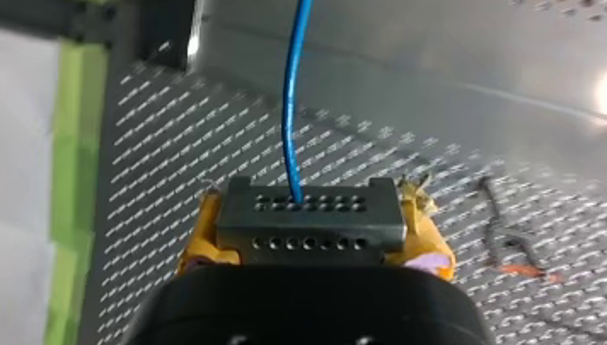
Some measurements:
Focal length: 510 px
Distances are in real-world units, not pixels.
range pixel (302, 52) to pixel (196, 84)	105 mm
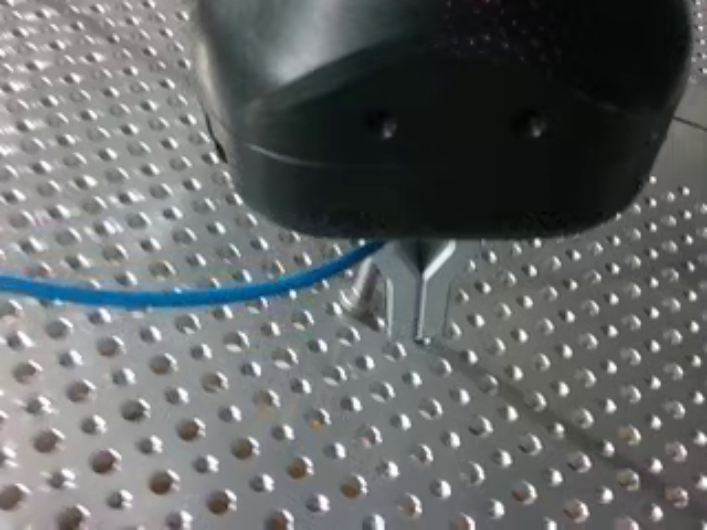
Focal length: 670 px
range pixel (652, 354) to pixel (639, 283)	41 mm
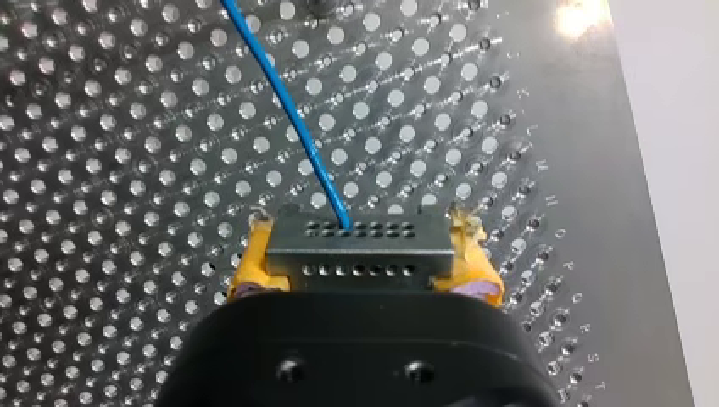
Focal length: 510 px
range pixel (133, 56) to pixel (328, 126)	114 mm
